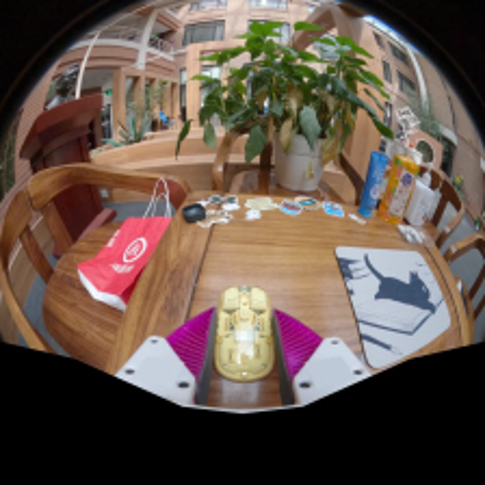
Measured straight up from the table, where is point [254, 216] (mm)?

About 0 millimeters

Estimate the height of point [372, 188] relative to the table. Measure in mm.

About 75 millimeters

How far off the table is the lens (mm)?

About 191 millimeters

